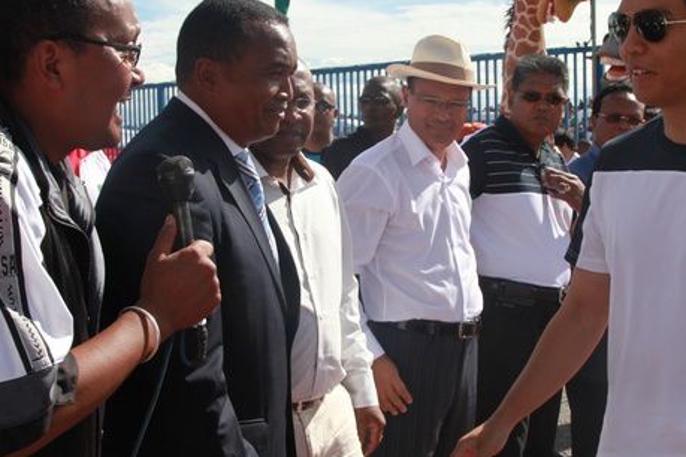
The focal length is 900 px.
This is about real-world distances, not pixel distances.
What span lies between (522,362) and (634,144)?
1.83 m

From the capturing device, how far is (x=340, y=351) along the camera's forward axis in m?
2.87

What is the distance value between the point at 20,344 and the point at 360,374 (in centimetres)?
185

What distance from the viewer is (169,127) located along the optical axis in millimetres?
2289

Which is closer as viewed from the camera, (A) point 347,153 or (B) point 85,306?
(B) point 85,306

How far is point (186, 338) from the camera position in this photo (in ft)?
6.26

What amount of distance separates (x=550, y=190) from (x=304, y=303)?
189 centimetres

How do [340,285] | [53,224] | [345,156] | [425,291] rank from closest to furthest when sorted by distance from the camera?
1. [53,224]
2. [340,285]
3. [425,291]
4. [345,156]

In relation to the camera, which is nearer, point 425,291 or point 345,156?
point 425,291

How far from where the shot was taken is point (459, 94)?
13.0 ft

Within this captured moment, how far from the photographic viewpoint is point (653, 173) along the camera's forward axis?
228cm

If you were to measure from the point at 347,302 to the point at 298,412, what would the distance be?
576 mm

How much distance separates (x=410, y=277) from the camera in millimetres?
3669

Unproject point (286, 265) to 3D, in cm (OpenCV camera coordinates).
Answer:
(-16, 10, 248)

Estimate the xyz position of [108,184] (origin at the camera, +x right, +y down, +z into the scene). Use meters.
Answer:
(-0.55, -0.10, 2.11)

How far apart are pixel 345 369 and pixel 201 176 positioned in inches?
48.8

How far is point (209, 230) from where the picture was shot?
81.2 inches

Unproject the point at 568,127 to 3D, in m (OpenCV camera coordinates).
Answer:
(2.58, -1.15, 10.23)

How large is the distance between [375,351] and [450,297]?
0.37m

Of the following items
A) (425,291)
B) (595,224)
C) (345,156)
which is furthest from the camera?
(345,156)

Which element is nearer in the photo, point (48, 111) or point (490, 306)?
point (48, 111)

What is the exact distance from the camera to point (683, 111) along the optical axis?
7.49 feet

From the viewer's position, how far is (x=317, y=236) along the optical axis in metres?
2.99
